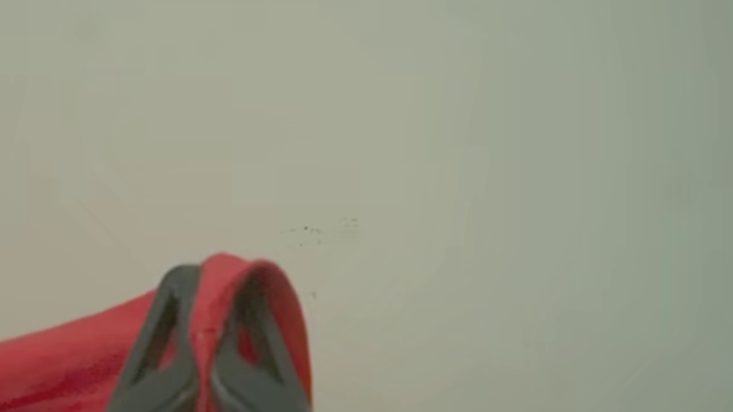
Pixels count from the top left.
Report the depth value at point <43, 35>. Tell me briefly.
Estimated at 281 millimeters.

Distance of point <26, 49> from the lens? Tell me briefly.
That's 279 millimeters.

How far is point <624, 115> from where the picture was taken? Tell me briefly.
Depth: 312 millimeters.

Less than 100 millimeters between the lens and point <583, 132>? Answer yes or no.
no

